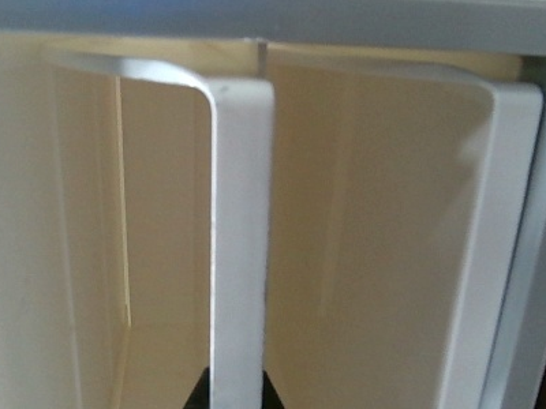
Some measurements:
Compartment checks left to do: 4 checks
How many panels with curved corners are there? Two panels.
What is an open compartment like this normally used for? It is normally used for storing things.
Tell me if the spot at 153,162 is beyond 80 centimetres from the camera. no
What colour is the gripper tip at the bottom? The gripper tip is black.
If you measured straight from the spot seen at 239,296 to the spot at 422,383 with a ruler, what would you get? No need to be exact. Write numbers in words. eight centimetres
am i right that the spot at 422,383 is further from camera than the spot at 414,70 yes
how far away is the spot seen at 239,296 from the camera in this shot
No need to be exact. Write numbers in words. twelve centimetres
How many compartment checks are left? There are 4 checks left to do.
